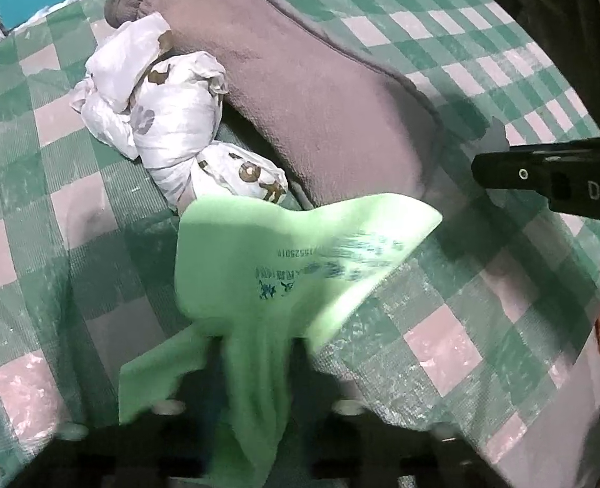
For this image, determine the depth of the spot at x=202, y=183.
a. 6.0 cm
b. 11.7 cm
b

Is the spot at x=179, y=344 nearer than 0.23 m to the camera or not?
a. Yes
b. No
a

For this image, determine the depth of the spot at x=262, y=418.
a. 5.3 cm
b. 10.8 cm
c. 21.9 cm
b

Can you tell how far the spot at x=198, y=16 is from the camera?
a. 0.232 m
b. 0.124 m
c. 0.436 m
b

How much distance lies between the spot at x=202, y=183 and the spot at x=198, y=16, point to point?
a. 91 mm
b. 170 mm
a

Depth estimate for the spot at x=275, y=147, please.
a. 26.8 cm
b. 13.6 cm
b

